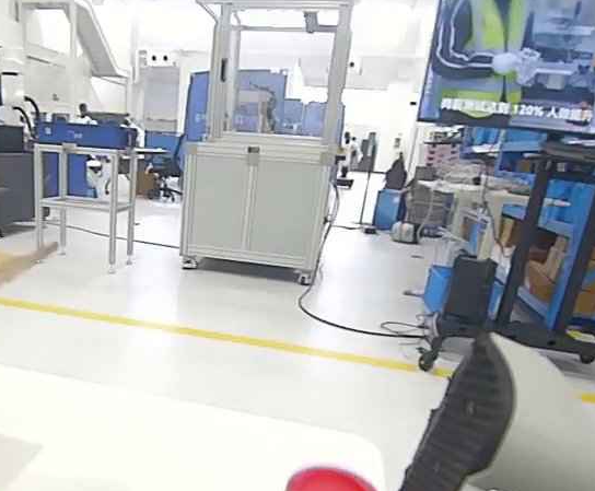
**Question:** What distance separates pixel (x=566, y=35) from the camera? Answer in a sentence.
**Answer:** I'd say 2.50 m.

**Question:** Now find how far pixel (x=515, y=113) is from pixel (x=566, y=35). Tell me briefly.
**Answer:** About 0.35 m.

**Question:** Report the depth value at pixel (x=451, y=370). Answer in a sentence.
**Answer:** I'd say 2.50 m.

**Question:** Quick check: how far is pixel (x=451, y=370) from pixel (x=191, y=299)? Tell me briefly.
**Answer:** About 1.46 m apart.

**Question:** closer one? pixel (x=48, y=404) / pixel (x=568, y=328)
Tell me briefly.
**Answer:** Pixel (x=48, y=404).

**Question:** Could you estimate how far pixel (x=191, y=299) is from the camera? Answer in a sentence.
**Answer:** It's 3.03 m away.

**Question:** Give the depth of pixel (x=556, y=117) relative to the camera. Tell me briefly.
**Answer:** About 2.55 m from the camera.

